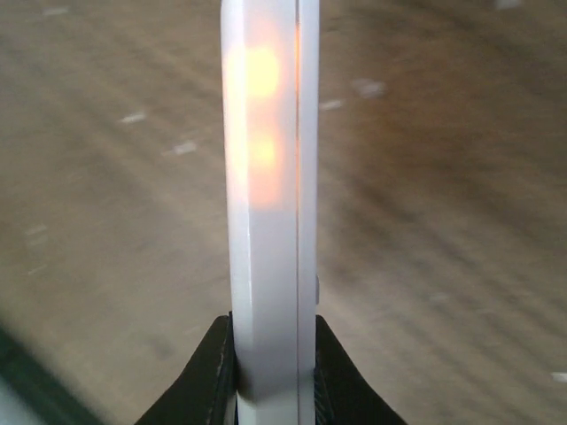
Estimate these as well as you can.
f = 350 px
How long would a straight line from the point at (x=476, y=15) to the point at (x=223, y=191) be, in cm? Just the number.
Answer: 12
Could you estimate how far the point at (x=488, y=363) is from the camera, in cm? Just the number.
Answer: 15
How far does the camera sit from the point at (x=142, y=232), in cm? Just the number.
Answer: 19
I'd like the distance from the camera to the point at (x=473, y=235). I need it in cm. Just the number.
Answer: 14
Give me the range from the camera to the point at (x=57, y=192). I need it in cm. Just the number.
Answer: 20
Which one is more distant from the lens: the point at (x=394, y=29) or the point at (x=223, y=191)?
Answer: point at (x=223, y=191)
